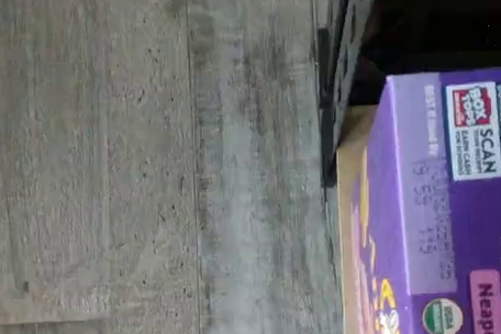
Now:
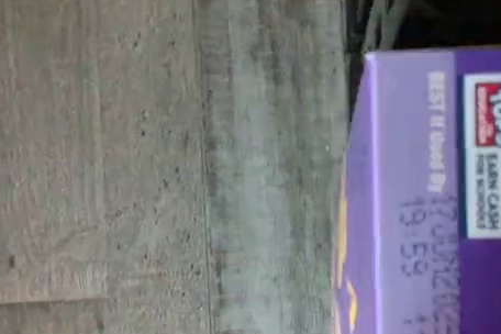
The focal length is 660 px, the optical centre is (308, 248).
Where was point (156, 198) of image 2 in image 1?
[154, 231]
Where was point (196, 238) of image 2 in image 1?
[188, 266]
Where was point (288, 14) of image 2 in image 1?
[270, 76]
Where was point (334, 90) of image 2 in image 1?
[310, 139]
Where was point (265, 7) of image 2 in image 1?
[251, 70]
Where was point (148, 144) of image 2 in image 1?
[149, 184]
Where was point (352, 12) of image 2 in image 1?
[323, 75]
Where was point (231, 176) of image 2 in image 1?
[220, 212]
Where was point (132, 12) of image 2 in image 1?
[137, 73]
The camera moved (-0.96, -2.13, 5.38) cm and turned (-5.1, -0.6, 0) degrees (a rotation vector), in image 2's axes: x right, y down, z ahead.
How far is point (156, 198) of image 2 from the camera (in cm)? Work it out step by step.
Match in image 1: (154, 231)
Lens distortion: small
With the camera's turn undone = (154, 231) rotated by (5.1, 0.6, 0) degrees = (160, 172)
Disparity in y = 172 − 198 = -26 px
Pixels from centre = 172 − 248 = -76 px
Depth = (focal length × move down − pixels from centre × move ahead) ÷ disparity = (660 × (-2.13) − (-76) × 5.38) ÷ (-26) = (-1405.8 − (-408.88)) ÷ (-26) = -996.92 ÷ (-26) = 38.3 cm
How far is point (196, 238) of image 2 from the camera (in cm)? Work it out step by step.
Match in image 1: (188, 266)
Lens distortion: small
With the camera's turn undone = (188, 266) rotated by (5.1, 0.6, 0) degrees = (195, 207)
Disparity in y = 207 − 238 = -31 px
Pixels from centre = 207 − 248 = -41 px
Depth = (focal length × move down − pixels from centre × move ahead) ÷ disparity = (660 × (-2.13) − (-41) × 5.38) ÷ (-31) = (-1405.8 − (-220.58)) ÷ (-31) = -1185.22 ÷ (-31) = 38.2 cm
